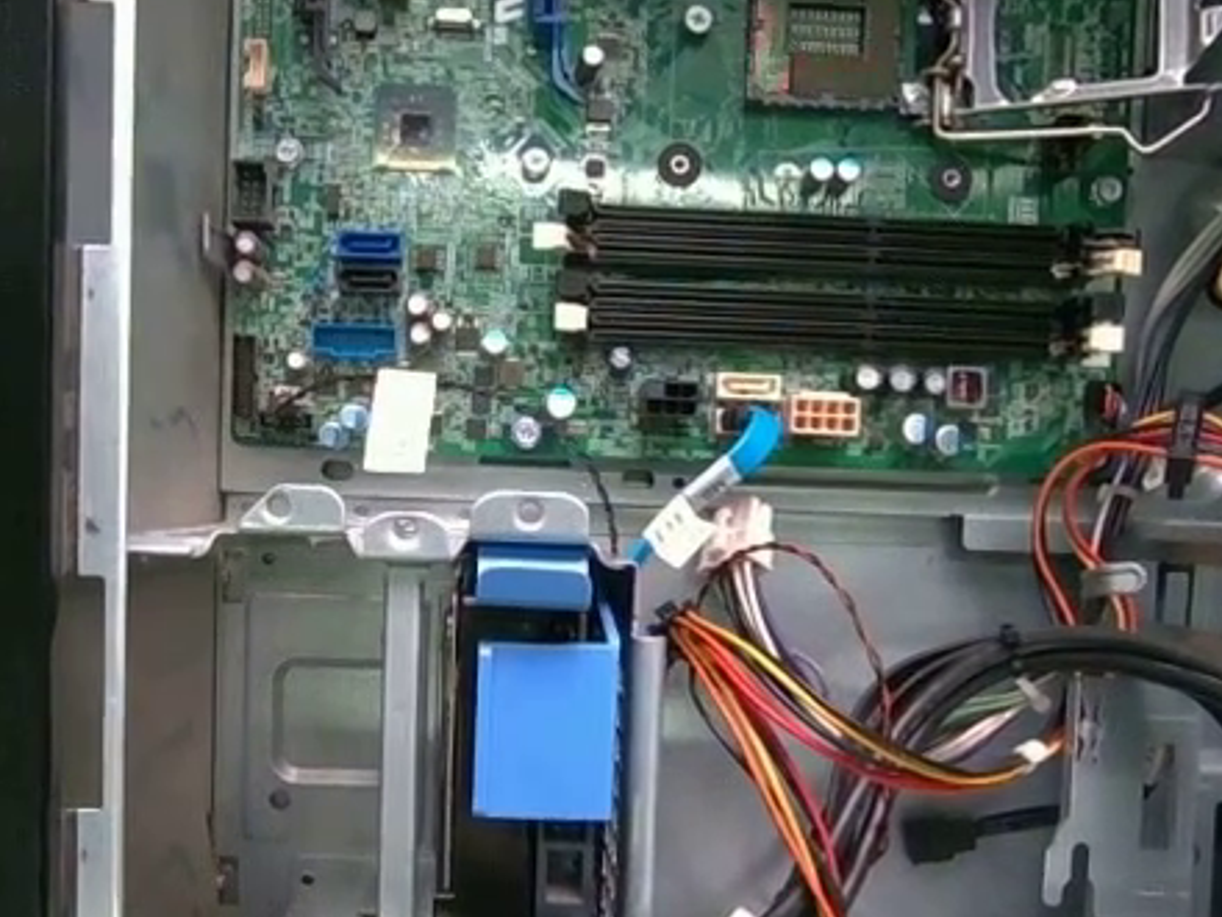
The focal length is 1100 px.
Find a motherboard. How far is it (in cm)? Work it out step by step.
Pixel: (587, 148)
Edges: (234, 153), (1125, 176)
Size in the image = sqrt((1125 - 234)**2 + (176 - 153)**2) = 891 px
Physical size ~ 24.4 cm
Distance from the camera = focal length * physical size / size in the image = 1100 * 24.4 / 891 = 30.1 cm
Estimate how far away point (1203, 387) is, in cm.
31.5
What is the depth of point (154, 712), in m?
0.25
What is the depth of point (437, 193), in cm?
29.5
